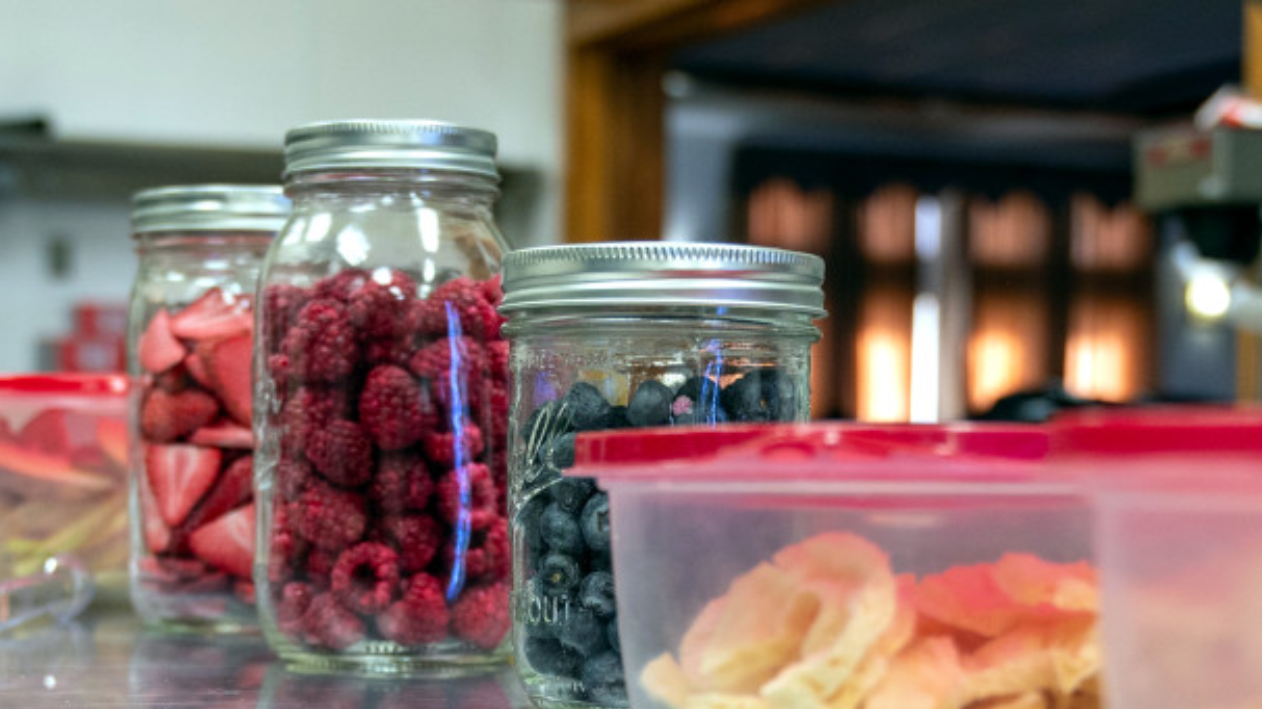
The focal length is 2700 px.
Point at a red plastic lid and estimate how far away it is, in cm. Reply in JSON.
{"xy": [811, 454], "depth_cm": 62.1}
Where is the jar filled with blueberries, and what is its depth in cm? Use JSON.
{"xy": [612, 383], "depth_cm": 77.4}
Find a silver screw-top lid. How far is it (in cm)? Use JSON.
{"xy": [664, 279], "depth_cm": 75.5}
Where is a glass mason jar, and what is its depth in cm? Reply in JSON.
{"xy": [381, 404], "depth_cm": 83.6}
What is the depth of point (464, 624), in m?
0.871
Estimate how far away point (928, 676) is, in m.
0.615
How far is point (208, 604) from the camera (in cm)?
102.5
